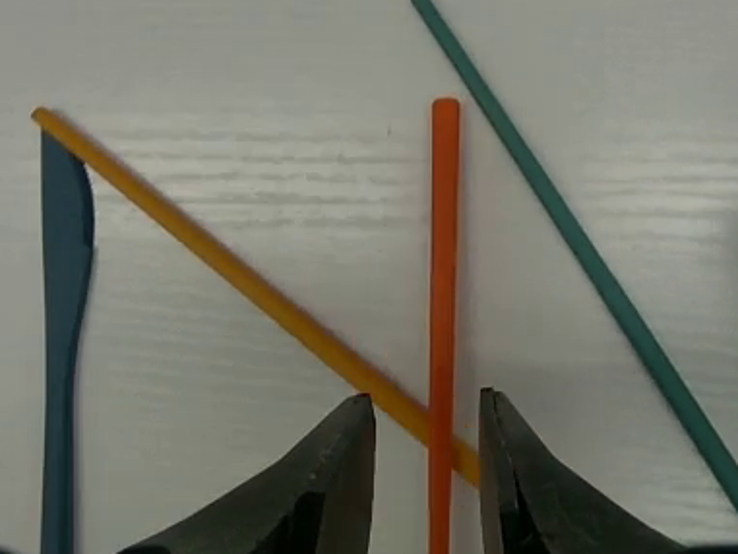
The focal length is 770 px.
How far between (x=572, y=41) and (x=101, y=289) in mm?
141

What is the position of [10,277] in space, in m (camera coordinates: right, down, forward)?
(-0.098, 0.001, 0.223)

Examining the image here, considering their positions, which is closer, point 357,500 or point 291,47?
point 357,500

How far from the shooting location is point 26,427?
0.225 m

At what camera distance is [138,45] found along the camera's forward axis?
0.695ft

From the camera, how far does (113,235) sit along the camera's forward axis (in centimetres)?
21.6

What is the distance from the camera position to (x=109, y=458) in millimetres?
220

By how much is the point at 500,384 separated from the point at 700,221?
66mm

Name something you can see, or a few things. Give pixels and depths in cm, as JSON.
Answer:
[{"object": "dark blue knife", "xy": [62, 324], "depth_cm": 22.0}, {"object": "orange utensil", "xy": [444, 266], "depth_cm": 19.5}]

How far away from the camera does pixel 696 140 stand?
0.185 m

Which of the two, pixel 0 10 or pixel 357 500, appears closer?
pixel 357 500

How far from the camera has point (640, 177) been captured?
7.41 inches

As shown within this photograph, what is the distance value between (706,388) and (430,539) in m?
0.083

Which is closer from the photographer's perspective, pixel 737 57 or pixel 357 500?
pixel 357 500

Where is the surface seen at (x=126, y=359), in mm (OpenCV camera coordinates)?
(-66, 23, 218)

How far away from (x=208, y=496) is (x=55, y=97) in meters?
0.116

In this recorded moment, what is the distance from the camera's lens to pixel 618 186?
0.621ft

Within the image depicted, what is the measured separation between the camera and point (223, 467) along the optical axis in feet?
0.701
